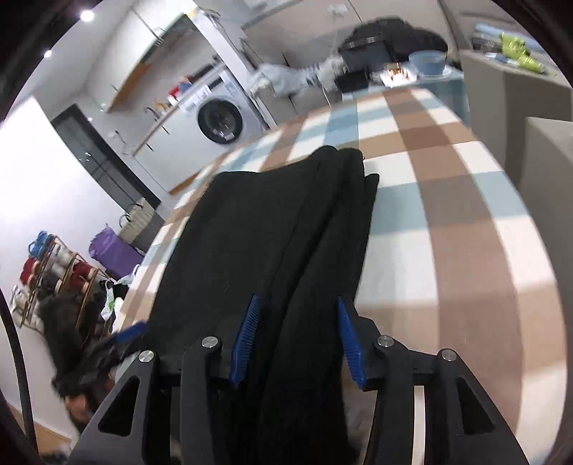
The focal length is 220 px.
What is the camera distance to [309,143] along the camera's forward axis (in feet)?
1.323

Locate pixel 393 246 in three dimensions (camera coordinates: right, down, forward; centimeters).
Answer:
(9.1, 0.0, 19.0)

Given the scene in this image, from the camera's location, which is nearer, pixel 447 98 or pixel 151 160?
pixel 447 98

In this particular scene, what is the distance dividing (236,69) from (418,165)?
6.911 feet

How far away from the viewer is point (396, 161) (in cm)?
25.5

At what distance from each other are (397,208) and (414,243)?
0.163 ft

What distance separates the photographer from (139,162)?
8.465ft

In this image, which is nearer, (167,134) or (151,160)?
(167,134)

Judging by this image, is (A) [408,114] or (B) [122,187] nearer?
(A) [408,114]

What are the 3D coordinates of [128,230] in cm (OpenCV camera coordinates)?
(-134.1, -12.7, 137.2)

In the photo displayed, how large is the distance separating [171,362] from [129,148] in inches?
150.26

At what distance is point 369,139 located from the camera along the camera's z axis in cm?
31.7

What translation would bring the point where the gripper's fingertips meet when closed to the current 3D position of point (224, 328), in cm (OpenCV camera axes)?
(-3.4, 0.1, -3.7)

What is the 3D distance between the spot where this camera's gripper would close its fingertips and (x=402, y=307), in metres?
0.088

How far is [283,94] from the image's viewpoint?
1398 mm

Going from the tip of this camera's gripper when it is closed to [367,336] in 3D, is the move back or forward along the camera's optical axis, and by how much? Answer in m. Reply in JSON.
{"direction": "back", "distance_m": 0.044}

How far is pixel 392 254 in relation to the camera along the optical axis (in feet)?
0.613

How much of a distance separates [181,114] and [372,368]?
2.758m

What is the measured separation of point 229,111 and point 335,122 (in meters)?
1.866

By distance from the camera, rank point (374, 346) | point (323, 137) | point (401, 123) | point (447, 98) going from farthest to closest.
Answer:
point (447, 98)
point (323, 137)
point (401, 123)
point (374, 346)

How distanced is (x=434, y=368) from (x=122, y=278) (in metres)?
1.868

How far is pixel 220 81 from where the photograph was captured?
1549mm

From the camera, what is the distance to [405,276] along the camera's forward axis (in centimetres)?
16.8

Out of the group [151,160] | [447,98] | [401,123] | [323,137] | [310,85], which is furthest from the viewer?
[151,160]

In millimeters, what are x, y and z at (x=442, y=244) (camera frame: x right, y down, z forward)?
(130, -2, 164)

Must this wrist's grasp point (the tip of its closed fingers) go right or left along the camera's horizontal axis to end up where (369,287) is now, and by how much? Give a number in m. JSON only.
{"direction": "right", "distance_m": 0.062}

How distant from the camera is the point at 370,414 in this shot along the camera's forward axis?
0.380ft
